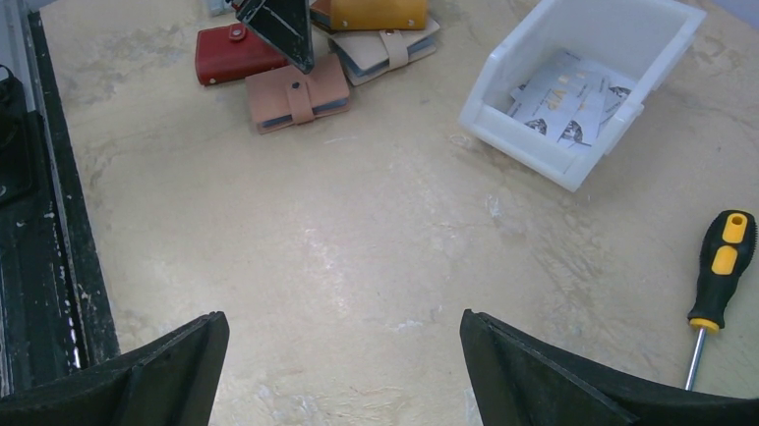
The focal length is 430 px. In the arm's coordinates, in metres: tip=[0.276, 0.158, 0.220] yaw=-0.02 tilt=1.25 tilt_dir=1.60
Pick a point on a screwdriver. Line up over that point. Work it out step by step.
Screwdriver: at (729, 245)
Where the gripper would land: (380, 407)
Error right in the picture ~ 0.270 m
Error up in the picture ~ 0.101 m
Picture right, in the arm's axes = (cos(yaw), sin(yaw)) = (cos(-0.02), sin(-0.02)) = (1.000, -0.020)
Picture up, in the arm's axes = (-sin(yaw), cos(yaw)) = (0.020, 1.000)
Move = error right * picture right + error up * picture up = 0.270 * (1.000, -0.020) + 0.101 * (0.020, 1.000) = (0.272, 0.096) m
New position = tip + move = (0.276, 0.158) + (0.272, 0.096) = (0.548, 0.254) m
Distance to move = sqrt(0.272**2 + 0.096**2) = 0.288 m
Lined up before moving (within 0.02 m)? 0.288 >= 0.02, so no
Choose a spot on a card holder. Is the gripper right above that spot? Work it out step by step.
Card holder: at (291, 96)
Where the gripper would land: (380, 407)
Error right in the picture ~ -0.077 m
Error up in the picture ~ 0.298 m
Picture right, in the arm's axes = (cos(yaw), sin(yaw)) = (cos(-0.02), sin(-0.02)) = (1.000, -0.020)
Picture up, in the arm's axes = (-sin(yaw), cos(yaw)) = (0.020, 1.000)
Move = error right * picture right + error up * picture up = -0.077 * (1.000, -0.020) + 0.298 * (0.020, 1.000) = (-0.071, 0.300) m
New position = tip + move = (0.276, 0.158) + (-0.071, 0.300) = (0.205, 0.458) m
Distance to move = sqrt((-0.071)**2 + 0.300**2) = 0.308 m
Lined up (within 0.02 m)? 0.308 >= 0.02, so no
